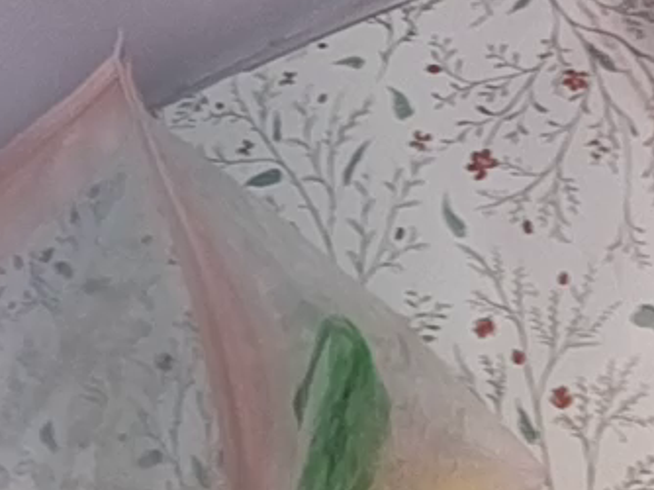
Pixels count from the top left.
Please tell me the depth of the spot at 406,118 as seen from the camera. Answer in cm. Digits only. 42.3
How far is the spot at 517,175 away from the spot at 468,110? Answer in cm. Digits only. 5.8
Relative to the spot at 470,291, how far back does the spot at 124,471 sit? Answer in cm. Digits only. 6.7
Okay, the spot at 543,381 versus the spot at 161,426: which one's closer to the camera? spot at 543,381
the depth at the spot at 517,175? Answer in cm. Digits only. 36.9
